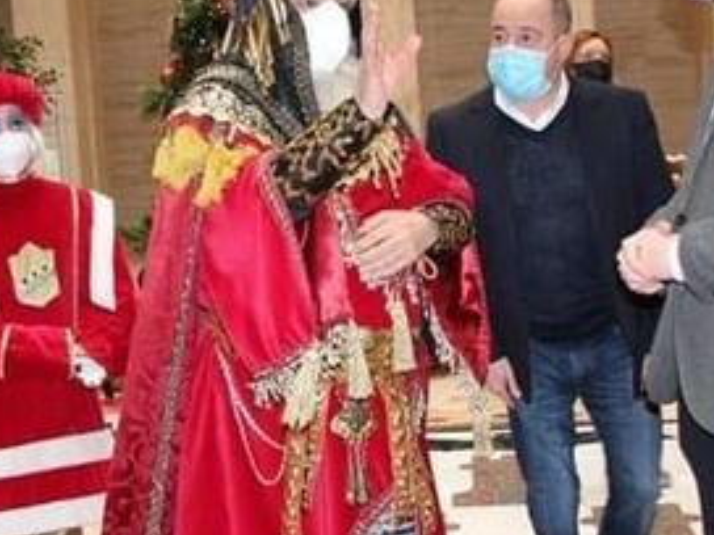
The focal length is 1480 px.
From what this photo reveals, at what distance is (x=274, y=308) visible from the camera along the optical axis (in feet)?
8.86

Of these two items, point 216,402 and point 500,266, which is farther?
point 500,266

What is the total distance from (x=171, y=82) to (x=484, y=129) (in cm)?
72

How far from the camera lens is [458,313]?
3234 mm

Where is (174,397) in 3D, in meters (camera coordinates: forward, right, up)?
(2.91, -0.36, -0.26)

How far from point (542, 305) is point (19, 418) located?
4.15 ft

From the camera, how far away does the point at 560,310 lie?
3434mm

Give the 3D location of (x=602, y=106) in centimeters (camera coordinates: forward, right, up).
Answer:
(345, 57, 37)

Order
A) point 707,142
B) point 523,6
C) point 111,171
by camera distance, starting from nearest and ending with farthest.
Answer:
1. point 707,142
2. point 523,6
3. point 111,171

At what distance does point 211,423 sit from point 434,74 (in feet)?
32.0

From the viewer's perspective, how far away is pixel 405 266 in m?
2.82

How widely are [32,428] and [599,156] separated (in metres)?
1.48

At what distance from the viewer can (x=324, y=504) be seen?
2776mm

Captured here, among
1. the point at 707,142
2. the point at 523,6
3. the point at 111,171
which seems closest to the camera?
the point at 707,142

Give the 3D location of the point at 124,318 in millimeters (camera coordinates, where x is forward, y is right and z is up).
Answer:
(3501, -553, -122)

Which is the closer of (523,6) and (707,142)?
(707,142)

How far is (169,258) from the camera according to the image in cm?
284

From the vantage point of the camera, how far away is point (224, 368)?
281cm

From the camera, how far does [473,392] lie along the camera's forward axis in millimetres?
3250

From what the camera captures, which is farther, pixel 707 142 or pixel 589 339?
pixel 589 339

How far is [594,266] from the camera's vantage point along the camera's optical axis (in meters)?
3.44

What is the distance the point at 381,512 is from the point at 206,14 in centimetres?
109

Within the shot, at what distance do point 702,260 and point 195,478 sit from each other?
1.07 metres
